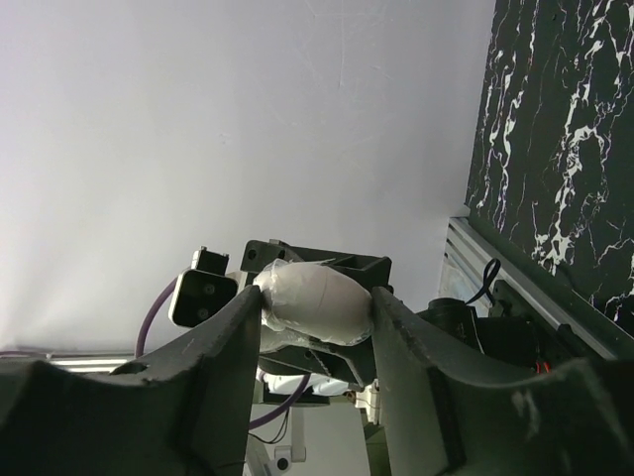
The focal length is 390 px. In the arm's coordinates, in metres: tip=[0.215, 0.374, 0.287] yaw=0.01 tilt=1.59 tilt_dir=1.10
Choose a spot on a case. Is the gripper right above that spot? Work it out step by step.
Case: at (317, 298)
Where the gripper would land: right of the image
Gap right in the image ≈ 0.003 m
Gap up in the image ≈ -0.010 m
Image right, in the arm's axes = (cos(yaw), sin(yaw)) = (cos(0.01), sin(0.01)) = (1.000, 0.010)
Image up, in the arm's axes = (-sin(yaw), cos(yaw)) = (-0.010, 1.000)
Move = gap right × image right + gap up × image up = 0.003 × (1.000, 0.010) + (-0.010) × (-0.010, 1.000) = (0.003, -0.010) m
Target = tip + move = (0.215, 0.374) + (0.003, -0.010) = (0.218, 0.364) m
Length of the move = √(0.003² + (-0.010)²) = 0.010 m
Lined up (within 0.02 m)? 0.010 < 0.02, so yes
